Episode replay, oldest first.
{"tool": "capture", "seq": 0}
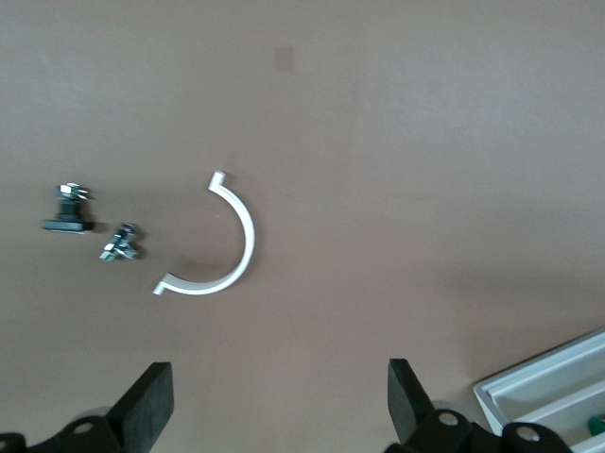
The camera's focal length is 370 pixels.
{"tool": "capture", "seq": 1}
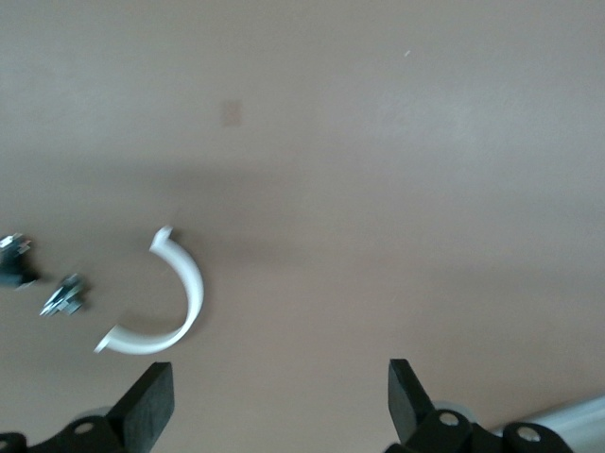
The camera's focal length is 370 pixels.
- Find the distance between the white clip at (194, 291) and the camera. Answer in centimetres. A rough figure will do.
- about 48 cm
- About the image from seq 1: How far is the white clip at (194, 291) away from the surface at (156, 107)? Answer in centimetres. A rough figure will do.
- about 23 cm
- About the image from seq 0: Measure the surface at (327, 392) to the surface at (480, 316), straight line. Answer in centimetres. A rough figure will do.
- about 26 cm
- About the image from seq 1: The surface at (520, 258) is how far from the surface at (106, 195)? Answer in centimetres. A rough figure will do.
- about 54 cm
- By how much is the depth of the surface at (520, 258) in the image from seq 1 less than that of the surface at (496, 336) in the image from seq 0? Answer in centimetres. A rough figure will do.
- 9 cm
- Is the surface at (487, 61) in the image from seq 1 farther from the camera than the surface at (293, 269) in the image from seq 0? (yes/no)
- no
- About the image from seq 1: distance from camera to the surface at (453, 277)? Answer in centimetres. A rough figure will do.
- about 48 cm
